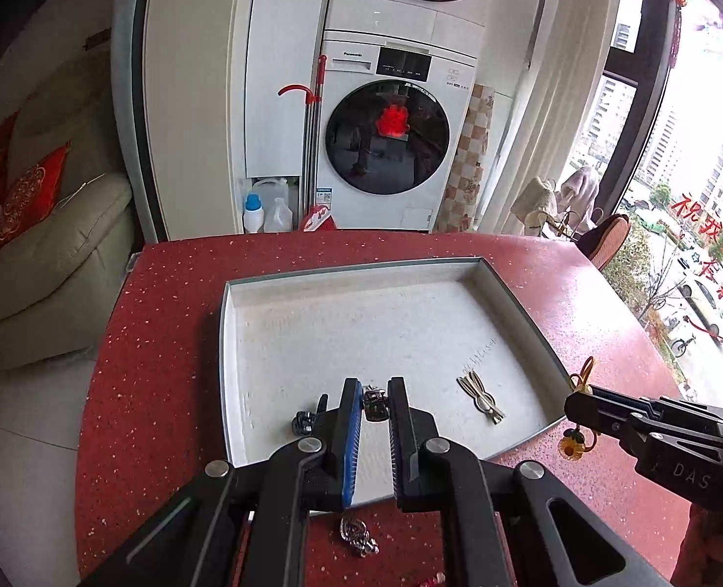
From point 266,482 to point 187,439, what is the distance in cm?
18.8

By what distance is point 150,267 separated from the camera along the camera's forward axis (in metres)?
0.328

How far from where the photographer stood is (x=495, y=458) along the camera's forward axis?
20.6cm

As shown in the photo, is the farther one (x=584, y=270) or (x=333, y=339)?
(x=584, y=270)

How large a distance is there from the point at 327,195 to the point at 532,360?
1.109 m

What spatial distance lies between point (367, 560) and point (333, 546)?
26 mm

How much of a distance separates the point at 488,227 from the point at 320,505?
1442mm

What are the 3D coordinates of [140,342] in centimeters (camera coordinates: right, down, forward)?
(-23.1, 4.7, 25.0)

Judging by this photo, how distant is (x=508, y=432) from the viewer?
0.223 meters

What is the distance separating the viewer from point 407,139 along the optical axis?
109.1 cm

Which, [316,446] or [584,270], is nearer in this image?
[316,446]

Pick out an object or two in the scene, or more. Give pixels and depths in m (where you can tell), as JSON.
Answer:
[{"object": "pale gold hairpin", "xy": [479, 395], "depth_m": 0.246}, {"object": "red-handled mop", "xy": [313, 131], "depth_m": 0.853}, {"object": "cream sofa", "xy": [48, 248]}, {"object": "large window", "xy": [690, 169]}, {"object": "silver charm", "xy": [358, 534], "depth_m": 0.156}, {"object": "shallow grey tray", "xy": [255, 287], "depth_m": 0.285}]

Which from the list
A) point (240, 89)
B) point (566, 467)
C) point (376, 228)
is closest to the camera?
point (566, 467)

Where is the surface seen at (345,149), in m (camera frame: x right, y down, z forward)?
(-0.067, -0.561, 1.083)

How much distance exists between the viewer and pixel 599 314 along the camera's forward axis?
363 mm

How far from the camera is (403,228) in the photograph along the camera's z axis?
4.646ft

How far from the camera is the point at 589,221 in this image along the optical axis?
80.3 cm

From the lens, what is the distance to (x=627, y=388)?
265 mm
